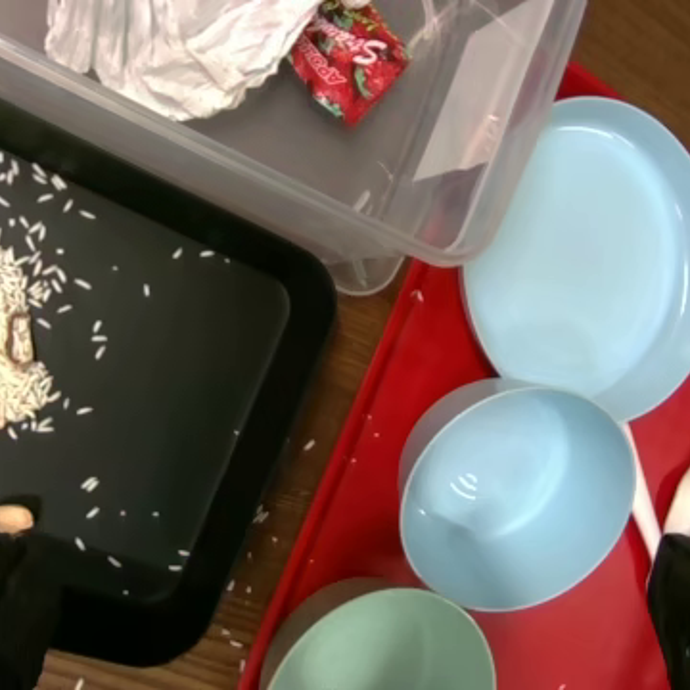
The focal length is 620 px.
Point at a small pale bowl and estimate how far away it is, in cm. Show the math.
Pixel: (516, 462)
Endpoints: (403, 495), (631, 495)
Size in pixels = 631 - 403 = 228 px
Real size ~ 12.3 cm
Depth = focal length * real size / size in pixels = 620 * 12.3 / 228 = 33.4 cm
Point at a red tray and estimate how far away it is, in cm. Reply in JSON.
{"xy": [575, 643], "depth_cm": 38.0}
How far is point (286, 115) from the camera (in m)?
0.30
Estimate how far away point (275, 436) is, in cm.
28.5
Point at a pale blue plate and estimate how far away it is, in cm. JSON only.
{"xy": [593, 280], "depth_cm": 37.0}
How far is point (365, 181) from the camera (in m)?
0.31
